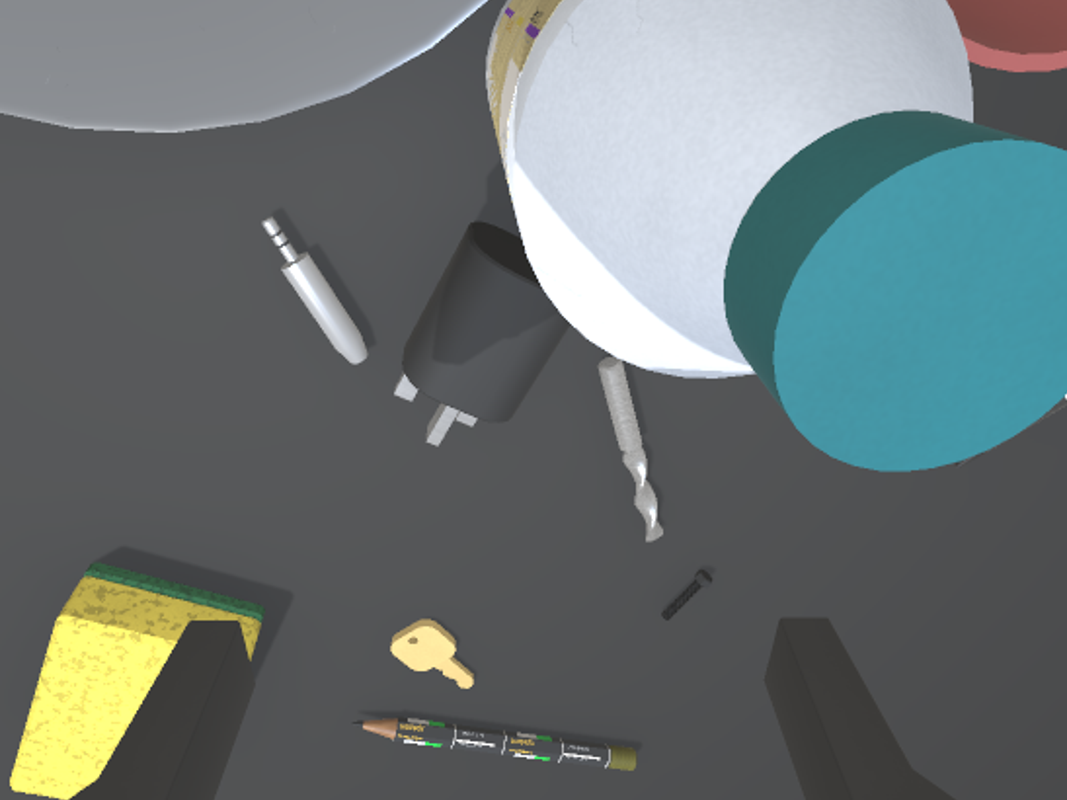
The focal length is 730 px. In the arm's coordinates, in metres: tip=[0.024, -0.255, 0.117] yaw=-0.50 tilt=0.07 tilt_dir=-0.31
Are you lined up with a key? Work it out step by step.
Key: pixel (430, 650)
Where the gripper would land: (493, 410)
Gap right in the image ~ -0.026 m
Gap up in the image ~ -0.134 m
Image right, in the arm's axes = (cos(yaw), sin(yaw)) = (cos(-0.50), sin(-0.50)) = (0.878, -0.479)
Image up, in the arm's axes = (-sin(yaw), cos(yaw)) = (0.479, 0.878)
Move = gap right * image right + gap up * image up = -0.026 * (0.878, -0.479) + (-0.134) * (0.479, 0.878) = (-0.087, -0.105) m
New position = tip + move = (0.024, -0.255) + (-0.087, -0.105) = (-0.063, -0.360) m
Distance to move = sqrt((-0.087)**2 + (-0.105)**2) = 0.136 m
Lined up (within 0.02 m)? 0.136 >= 0.02, so no
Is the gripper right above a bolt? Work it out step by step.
Bolt: pixel (687, 594)
Where the gripper would land: (493, 410)
Gap right in the image ~ 0.078 m
Gap up in the image ~ -0.110 m
Image right, in the arm's axes = (cos(yaw), sin(yaw)) = (cos(-0.50), sin(-0.50)) = (0.878, -0.479)
Image up, in the arm's axes = (-sin(yaw), cos(yaw)) = (0.479, 0.878)
Move = gap right * image right + gap up * image up = 0.078 * (0.878, -0.479) + (-0.110) * (0.479, 0.878) = (0.016, -0.134) m
New position = tip + move = (0.024, -0.255) + (0.016, -0.134) = (0.040, -0.389) m
Distance to move = sqrt(0.016**2 + (-0.134)**2) = 0.135 m
Lined up (within 0.02 m)? 0.135 >= 0.02, so no
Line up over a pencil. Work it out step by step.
Pencil: pixel (502, 742)
Where the gripper would land: (493, 410)
Gap right in the image ~ 0.003 m
Gap up in the image ~ -0.191 m
Image right, in the arm's axes = (cos(yaw), sin(yaw)) = (cos(-0.50), sin(-0.50)) = (0.878, -0.479)
Image up, in the arm's axes = (-sin(yaw), cos(yaw)) = (0.479, 0.878)
Move = gap right * image right + gap up * image up = 0.003 * (0.878, -0.479) + (-0.191) * (0.479, 0.878) = (-0.089, -0.169) m
New position = tip + move = (0.024, -0.255) + (-0.089, -0.169) = (-0.065, -0.424) m
Distance to move = sqrt((-0.089)**2 + (-0.169)**2) = 0.191 m
Lined up before the move (within 0.02 m)? 0.191 >= 0.02, so no
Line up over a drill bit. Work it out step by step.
Drill bit: pixel (629, 440)
Where the gripper would land: (493, 410)
Gap right in the image ~ 0.048 m
Gap up in the image ~ -0.031 m
Image right, in the arm's axes = (cos(yaw), sin(yaw)) = (cos(-0.50), sin(-0.50)) = (0.878, -0.479)
Image up, in the arm's axes = (-sin(yaw), cos(yaw)) = (0.479, 0.878)
Move = gap right * image right + gap up * image up = 0.048 * (0.878, -0.479) + (-0.031) * (0.479, 0.878) = (0.027, -0.050) m
New position = tip + move = (0.024, -0.255) + (0.027, -0.050) = (0.051, -0.305) m
Distance to move = sqrt(0.027**2 + (-0.050)**2) = 0.057 m
Lined up before the move (within 0.02 m)? 0.057 >= 0.02, so no
